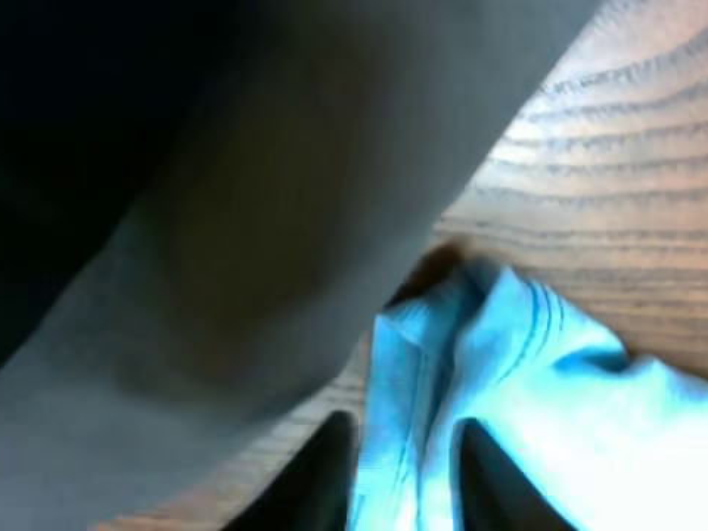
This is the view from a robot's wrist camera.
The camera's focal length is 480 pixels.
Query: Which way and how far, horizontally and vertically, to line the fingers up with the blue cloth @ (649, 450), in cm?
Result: Right: 8.0 centimeters; down: 5.0 centimeters
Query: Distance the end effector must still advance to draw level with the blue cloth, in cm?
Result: 4.2 centimeters
